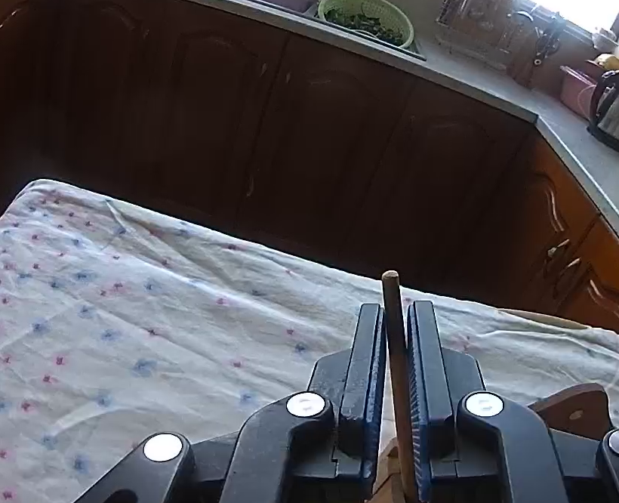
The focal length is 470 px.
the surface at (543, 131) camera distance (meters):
1.084
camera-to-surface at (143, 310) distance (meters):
0.362
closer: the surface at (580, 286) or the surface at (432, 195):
surface at (580, 286)
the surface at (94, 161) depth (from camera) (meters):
1.381
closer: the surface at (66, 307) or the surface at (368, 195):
surface at (66, 307)
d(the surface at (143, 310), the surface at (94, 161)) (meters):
1.210
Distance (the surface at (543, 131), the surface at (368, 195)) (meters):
0.535
